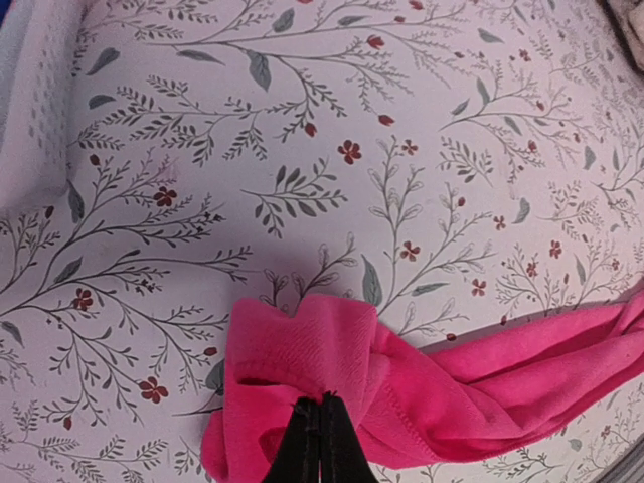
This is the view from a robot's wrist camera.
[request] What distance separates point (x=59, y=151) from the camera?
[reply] 17.5 centimeters
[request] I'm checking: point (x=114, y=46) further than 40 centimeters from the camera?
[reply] No
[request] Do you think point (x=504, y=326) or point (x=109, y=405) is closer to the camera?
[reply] Point (x=109, y=405)
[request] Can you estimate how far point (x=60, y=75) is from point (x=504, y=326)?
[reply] 36.6 centimeters
